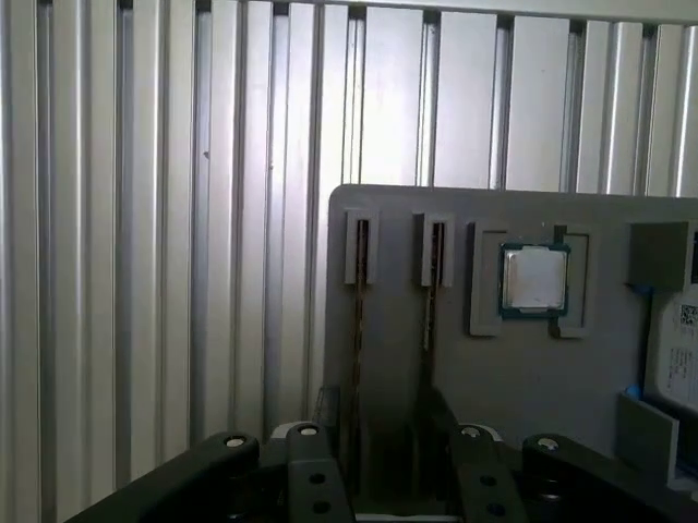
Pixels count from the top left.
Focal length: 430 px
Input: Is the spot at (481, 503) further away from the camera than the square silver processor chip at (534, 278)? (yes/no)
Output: No.
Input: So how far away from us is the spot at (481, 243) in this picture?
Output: Roughly 215 mm.
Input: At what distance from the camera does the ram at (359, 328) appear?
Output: 222 mm or so.
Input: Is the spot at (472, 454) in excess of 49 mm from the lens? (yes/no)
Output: Yes.
